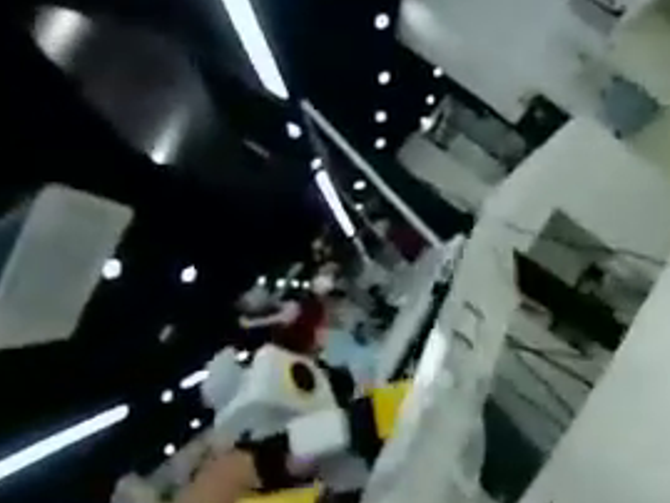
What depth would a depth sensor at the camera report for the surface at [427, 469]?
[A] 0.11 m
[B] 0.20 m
B
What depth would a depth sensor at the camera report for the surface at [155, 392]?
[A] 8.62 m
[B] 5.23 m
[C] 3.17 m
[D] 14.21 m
B
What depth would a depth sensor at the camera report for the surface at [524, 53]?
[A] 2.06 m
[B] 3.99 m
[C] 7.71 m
B
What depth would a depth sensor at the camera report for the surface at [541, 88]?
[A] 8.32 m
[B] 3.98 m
B
